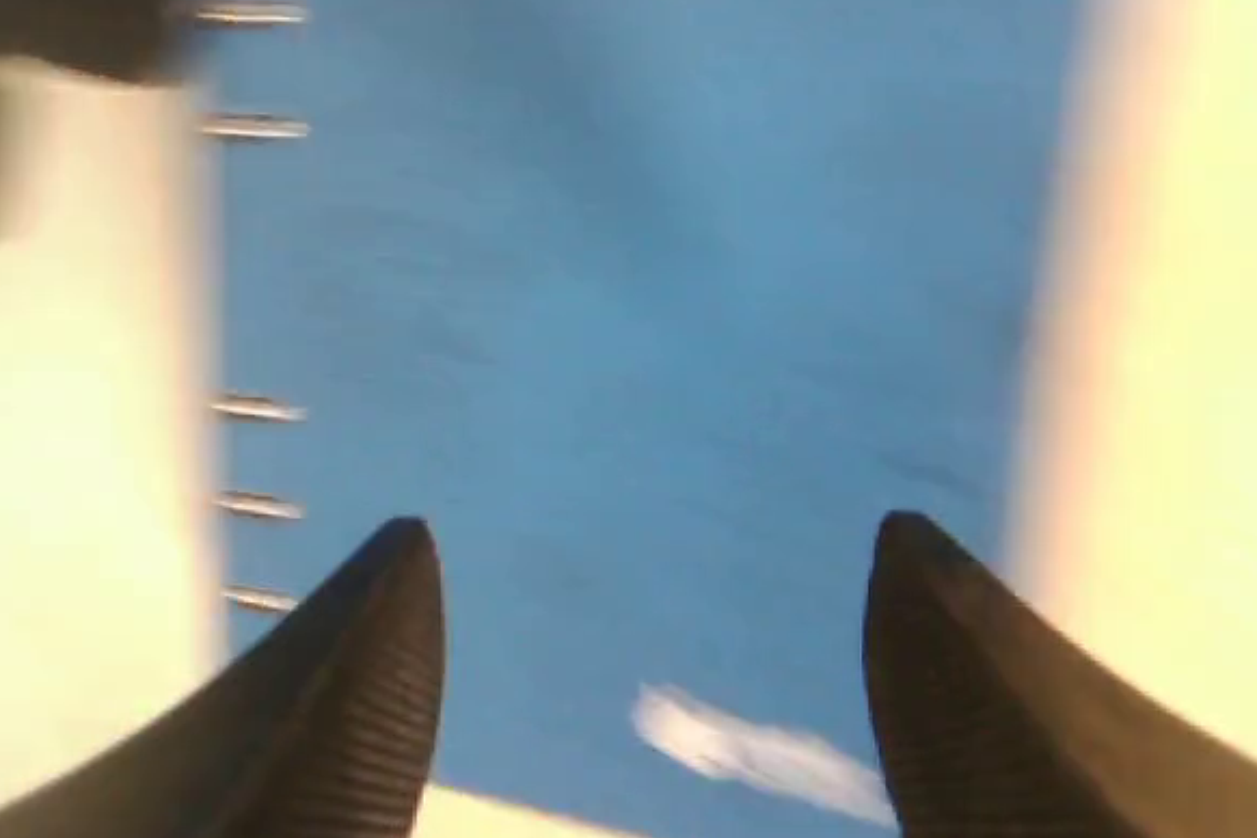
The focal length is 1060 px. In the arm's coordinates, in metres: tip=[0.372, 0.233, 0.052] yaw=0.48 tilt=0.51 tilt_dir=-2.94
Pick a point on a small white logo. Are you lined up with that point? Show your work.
Small white logo: pixel (750, 750)
Going straight down, the gripper lands at: (807, 446)
Error right in the image ~ -0.008 m
Error up in the image ~ -0.059 m
Image right, in the arm's axes = (cos(yaw), sin(yaw)) = (cos(0.48), sin(0.48)) = (0.887, 0.462)
Image up, in the arm's axes = (-sin(yaw), cos(yaw)) = (-0.462, 0.887)
Move = error right * image right + error up * image up = -0.008 * (0.887, 0.462) + (-0.059) * (-0.462, 0.887) = (0.020, -0.056) m
Target = tip + move = (0.372, 0.233) + (0.020, -0.056) = (0.392, 0.177) m
Length of the move = sqrt(0.020**2 + (-0.056)**2) = 0.059 m
Lined up (within 0.02 m)? 0.059 >= 0.02, so no
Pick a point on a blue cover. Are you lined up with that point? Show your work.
Blue cover: pixel (653, 225)
Going straight down, the gripper lands at: (807, 446)
Error right in the image ~ -0.028 m
Error up in the image ~ 0.033 m
Image right, in the arm's axes = (cos(yaw), sin(yaw)) = (cos(0.48), sin(0.48)) = (0.887, 0.462)
Image up, in the arm's axes = (-sin(yaw), cos(yaw)) = (-0.462, 0.887)
Move = error right * image right + error up * image up = -0.028 * (0.887, 0.462) + 0.033 * (-0.462, 0.887) = (-0.040, 0.016) m
Target = tip + move = (0.372, 0.233) + (-0.040, 0.016) = (0.332, 0.249) m
Length of the move = sqrt((-0.040)**2 + 0.016**2) = 0.043 m
Lined up (within 0.02 m)? 0.043 >= 0.02, so no
